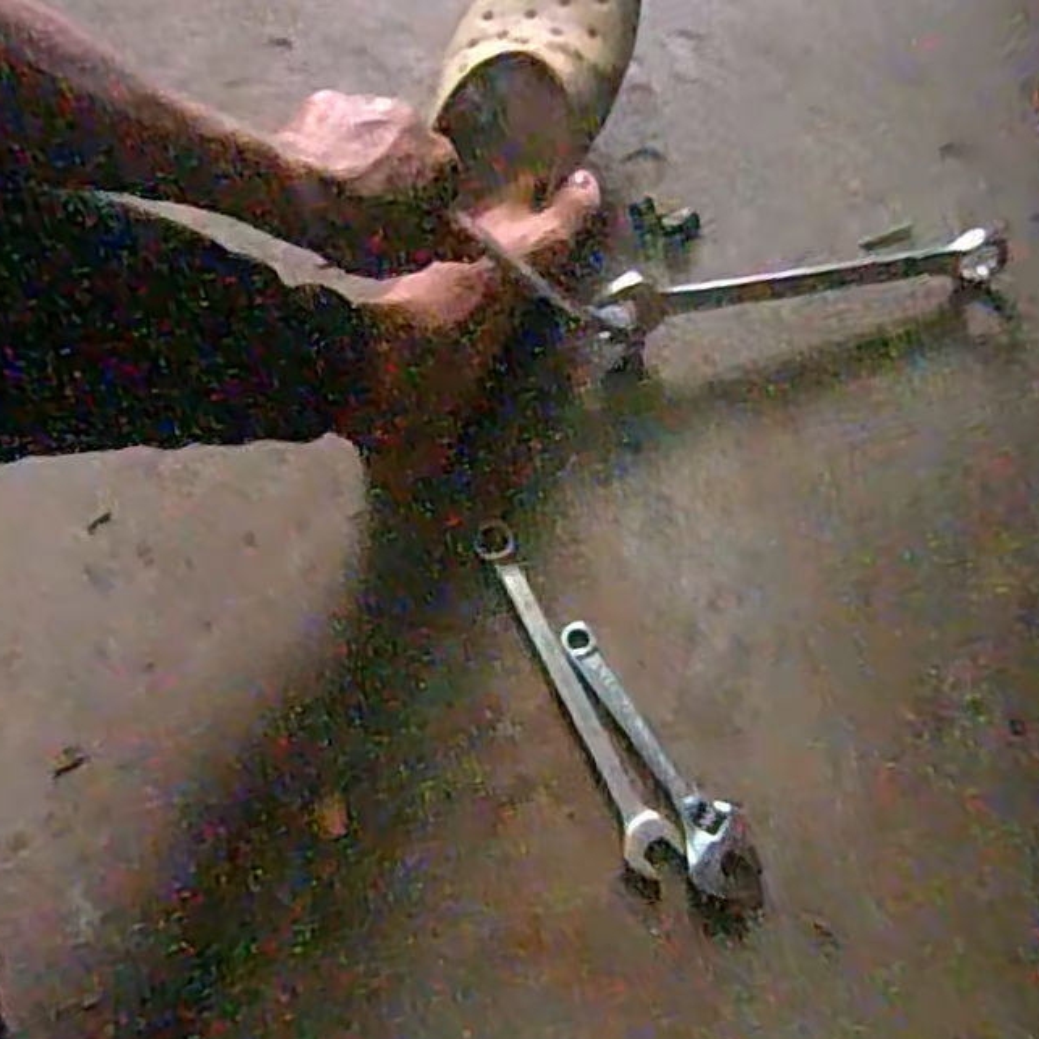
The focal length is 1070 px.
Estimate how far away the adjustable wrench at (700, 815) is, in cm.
53.0
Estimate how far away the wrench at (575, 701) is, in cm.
54.4
